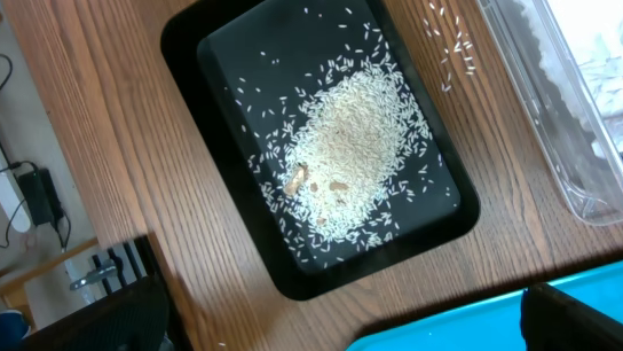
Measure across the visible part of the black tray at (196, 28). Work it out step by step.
True size: about 19.9 cm
Opposite edges: (218, 168), (415, 72)
Size in pixels = sqrt((415 - 218)^2 + (168 - 72)^2) = 219 px
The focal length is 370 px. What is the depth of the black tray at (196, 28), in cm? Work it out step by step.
Distance from the camera = focal length * true size / size in pixels = 370 * 19.9 / 219 = 33.6 cm
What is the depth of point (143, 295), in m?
0.084
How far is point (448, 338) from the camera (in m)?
0.339
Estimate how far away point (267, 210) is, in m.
0.358
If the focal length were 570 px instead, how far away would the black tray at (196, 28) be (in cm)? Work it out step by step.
Distance from the camera = focal length * true size / size in pixels = 570 * 19.9 / 219 = 51.8 cm
